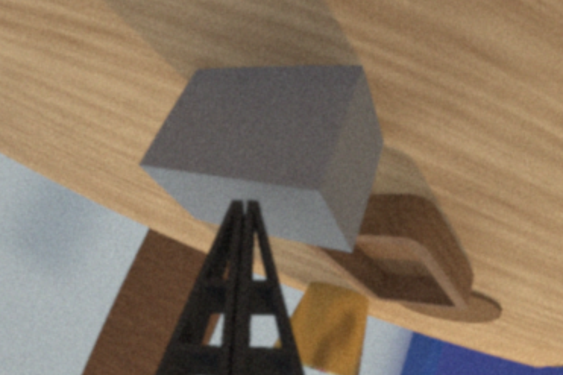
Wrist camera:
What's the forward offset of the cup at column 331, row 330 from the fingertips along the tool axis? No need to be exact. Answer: 6 cm
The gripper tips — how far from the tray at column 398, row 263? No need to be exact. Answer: 16 cm
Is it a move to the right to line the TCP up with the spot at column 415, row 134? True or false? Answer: True
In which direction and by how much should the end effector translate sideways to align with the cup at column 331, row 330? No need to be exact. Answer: 5 cm to the right
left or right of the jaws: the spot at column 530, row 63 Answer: Right
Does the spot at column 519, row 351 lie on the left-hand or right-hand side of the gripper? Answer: Right
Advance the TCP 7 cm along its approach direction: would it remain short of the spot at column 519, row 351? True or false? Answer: False
